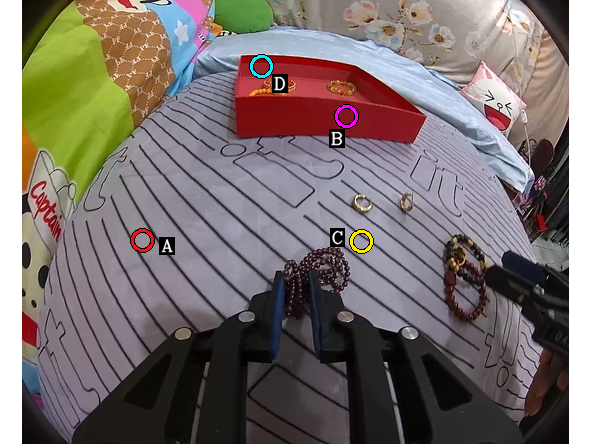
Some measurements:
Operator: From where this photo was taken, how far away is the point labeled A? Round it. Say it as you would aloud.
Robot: thirteen centimetres
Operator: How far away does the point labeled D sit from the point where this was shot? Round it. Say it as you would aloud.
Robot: thirty-two centimetres
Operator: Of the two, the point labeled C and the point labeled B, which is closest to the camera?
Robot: the point labeled C
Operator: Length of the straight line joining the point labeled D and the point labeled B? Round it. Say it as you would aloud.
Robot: twenty-five centimetres
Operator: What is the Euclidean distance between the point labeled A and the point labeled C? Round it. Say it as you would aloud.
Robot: seventeen centimetres
